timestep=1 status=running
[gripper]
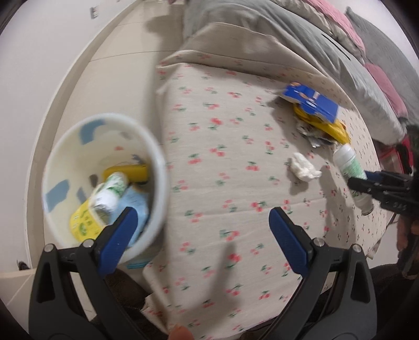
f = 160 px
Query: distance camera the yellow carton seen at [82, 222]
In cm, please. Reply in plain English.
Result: Approximately 14 centimeters.
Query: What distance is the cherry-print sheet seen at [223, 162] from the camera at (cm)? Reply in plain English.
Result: That's 17 centimeters.
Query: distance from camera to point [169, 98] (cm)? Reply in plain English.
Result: Around 20 centimeters.
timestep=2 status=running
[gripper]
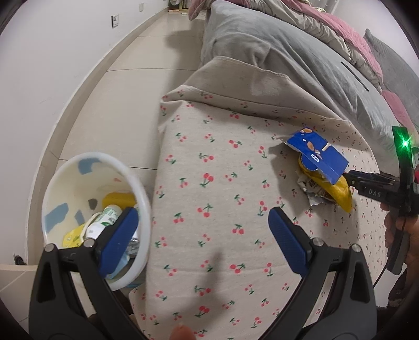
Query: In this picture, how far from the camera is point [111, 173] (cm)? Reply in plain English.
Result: It's 22 centimeters away.
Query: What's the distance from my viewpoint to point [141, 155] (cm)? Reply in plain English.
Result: Somewhere near 52 centimeters.
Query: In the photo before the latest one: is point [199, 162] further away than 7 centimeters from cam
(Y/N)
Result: Y
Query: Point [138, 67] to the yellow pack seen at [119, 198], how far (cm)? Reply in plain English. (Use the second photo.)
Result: 79 centimeters
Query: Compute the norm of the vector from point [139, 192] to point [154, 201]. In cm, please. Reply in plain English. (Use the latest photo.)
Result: Roughly 2 centimeters.
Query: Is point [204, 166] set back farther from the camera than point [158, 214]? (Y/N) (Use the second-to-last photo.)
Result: Y
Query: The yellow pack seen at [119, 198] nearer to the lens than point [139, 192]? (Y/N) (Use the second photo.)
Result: N
